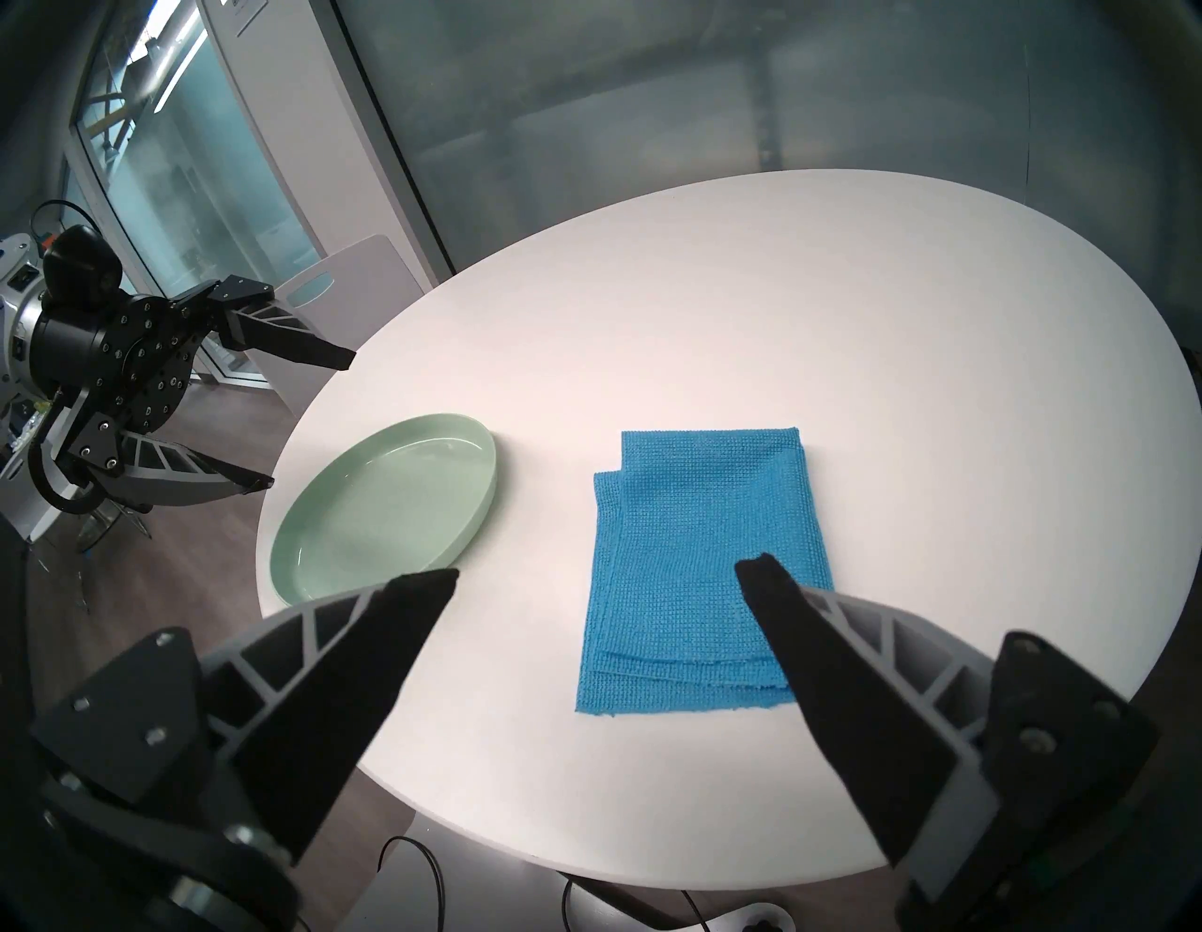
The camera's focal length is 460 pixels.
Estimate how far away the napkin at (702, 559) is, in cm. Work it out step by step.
True size ≈ 14.3 cm
Endpoints: (700, 430), (706, 710)
Size in pixels = sqrt((706 - 700)^2 + (710 - 430)^2) = 280 px
Depth = focal length * true size / size in pixels = 460 * 14.3 / 280 = 23.5 cm
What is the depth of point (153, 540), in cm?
192.4
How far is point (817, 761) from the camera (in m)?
0.159
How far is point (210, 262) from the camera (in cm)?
225.2
